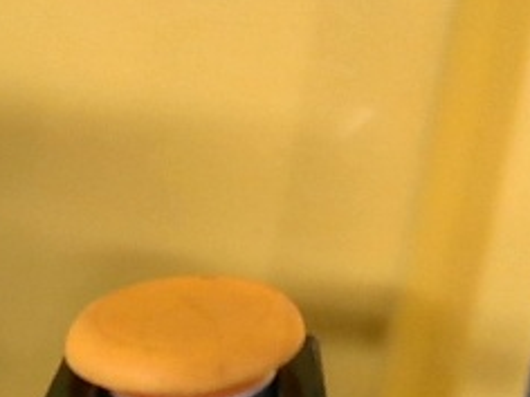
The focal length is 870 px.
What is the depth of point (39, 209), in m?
0.201
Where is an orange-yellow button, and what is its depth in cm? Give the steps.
Position in the image: (169, 339)
Edge pixels: (68, 340), (304, 340)
Size in the image = 304 − 68 = 236 px
Physical size ≈ 3.8 cm
Depth = focal length × physical size / size in the image = 870 × 3.8 / 236 = 14.0 cm
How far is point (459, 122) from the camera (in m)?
0.192
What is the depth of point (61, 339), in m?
0.206
